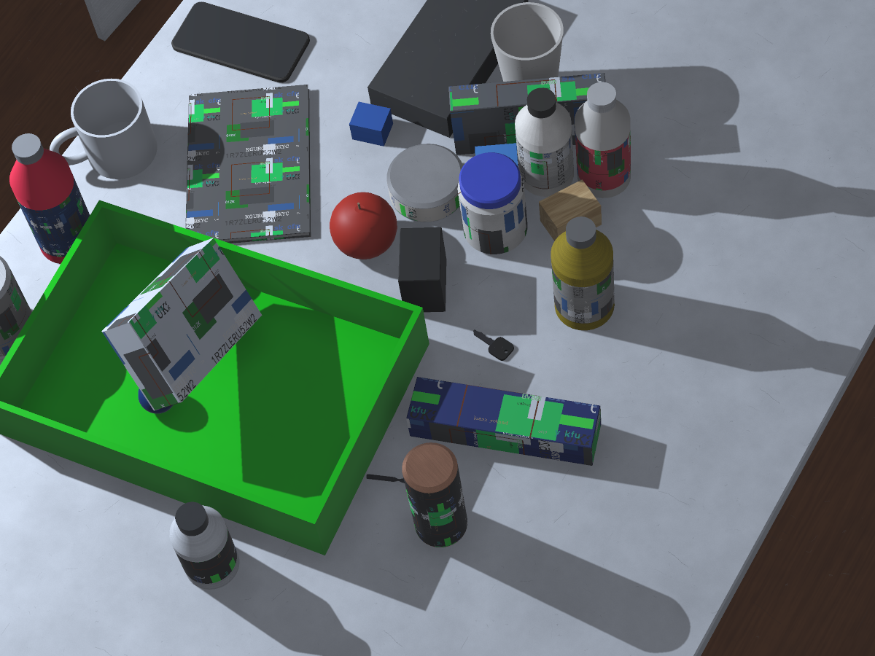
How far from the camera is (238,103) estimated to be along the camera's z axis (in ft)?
7.697

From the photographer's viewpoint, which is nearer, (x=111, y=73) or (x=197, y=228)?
(x=197, y=228)

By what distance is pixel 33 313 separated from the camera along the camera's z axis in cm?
215.1

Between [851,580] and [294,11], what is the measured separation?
1.059 metres

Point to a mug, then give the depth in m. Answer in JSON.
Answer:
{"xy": [111, 130], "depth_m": 2.350}

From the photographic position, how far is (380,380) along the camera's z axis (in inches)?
81.70

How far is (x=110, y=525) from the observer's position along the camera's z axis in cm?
210.4

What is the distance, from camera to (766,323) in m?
2.155

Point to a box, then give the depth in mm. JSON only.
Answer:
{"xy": [182, 324], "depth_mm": 2086}

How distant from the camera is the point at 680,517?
205.3cm

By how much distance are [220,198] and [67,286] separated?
0.665 feet

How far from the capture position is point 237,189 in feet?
7.504

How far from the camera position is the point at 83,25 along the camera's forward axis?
3342 millimetres

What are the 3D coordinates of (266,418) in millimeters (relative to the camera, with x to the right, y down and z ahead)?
(-177, 94, 2147)

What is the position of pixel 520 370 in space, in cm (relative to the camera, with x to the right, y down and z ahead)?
(8.7, 4.4, 215.2)

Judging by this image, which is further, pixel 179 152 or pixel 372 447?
pixel 179 152

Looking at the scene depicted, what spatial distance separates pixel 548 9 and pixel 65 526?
2.477 ft

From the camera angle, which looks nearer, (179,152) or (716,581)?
(716,581)

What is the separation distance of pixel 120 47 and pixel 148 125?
105.8cm
